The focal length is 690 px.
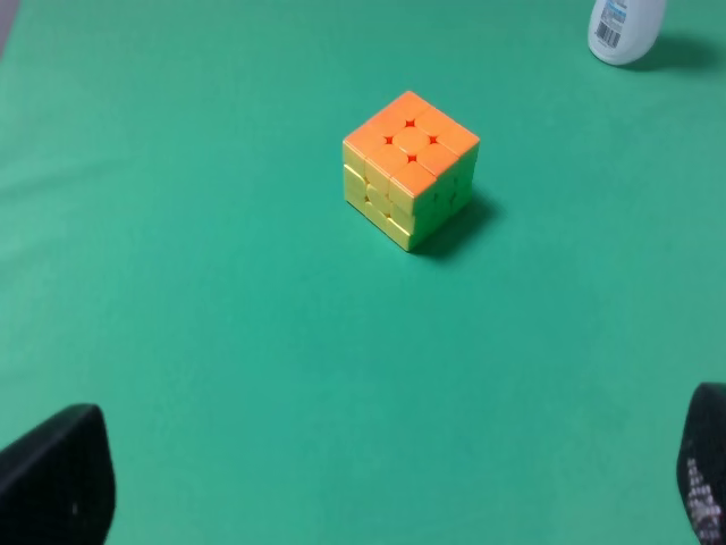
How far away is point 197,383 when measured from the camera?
37.4cm

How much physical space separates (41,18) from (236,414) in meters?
0.36

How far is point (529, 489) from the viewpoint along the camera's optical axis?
0.34 meters

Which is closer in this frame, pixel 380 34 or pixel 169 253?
pixel 169 253

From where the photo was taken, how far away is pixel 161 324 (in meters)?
0.39

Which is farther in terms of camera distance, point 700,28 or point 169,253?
point 700,28

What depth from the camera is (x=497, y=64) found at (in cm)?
50.3

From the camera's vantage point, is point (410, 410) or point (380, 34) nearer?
point (410, 410)

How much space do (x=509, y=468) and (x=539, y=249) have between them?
136mm

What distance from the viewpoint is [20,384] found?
0.38 metres

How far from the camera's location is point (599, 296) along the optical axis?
40.1 cm

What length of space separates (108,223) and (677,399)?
344 mm

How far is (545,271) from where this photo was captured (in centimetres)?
41.0

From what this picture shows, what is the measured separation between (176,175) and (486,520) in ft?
0.92

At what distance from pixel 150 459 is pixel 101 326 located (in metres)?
0.09

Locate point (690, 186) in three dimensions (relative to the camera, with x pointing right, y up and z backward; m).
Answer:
(0.209, 0.052, -0.443)

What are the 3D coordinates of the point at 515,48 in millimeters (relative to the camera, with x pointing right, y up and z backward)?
(113, 162, -511)

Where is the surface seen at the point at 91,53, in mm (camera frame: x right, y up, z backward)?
(-198, 158, -511)

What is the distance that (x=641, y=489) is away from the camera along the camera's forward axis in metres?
0.34

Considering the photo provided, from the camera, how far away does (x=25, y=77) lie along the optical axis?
0.50 meters

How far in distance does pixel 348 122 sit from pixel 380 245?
104mm
